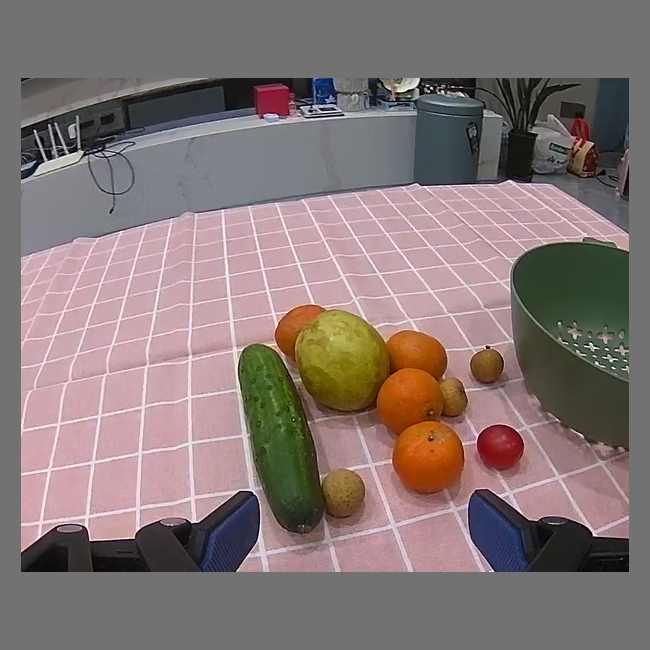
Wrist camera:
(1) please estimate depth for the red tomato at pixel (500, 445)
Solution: 0.272 m.
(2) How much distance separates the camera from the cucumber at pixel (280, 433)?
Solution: 0.279 m.
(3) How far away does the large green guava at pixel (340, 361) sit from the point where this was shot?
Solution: 0.307 m.
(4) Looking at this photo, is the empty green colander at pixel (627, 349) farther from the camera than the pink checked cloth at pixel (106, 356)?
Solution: No.
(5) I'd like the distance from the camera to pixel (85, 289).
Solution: 0.529 m.
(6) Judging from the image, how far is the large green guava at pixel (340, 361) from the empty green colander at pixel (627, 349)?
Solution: 0.250 m.
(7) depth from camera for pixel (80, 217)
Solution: 1.617 m.
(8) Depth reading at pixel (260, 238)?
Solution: 0.593 m.
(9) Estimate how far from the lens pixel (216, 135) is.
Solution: 1.607 m.
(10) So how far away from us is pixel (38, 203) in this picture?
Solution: 1.536 m.
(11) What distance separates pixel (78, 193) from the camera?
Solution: 1.568 m.
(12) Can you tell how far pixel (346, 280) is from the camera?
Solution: 0.498 m.
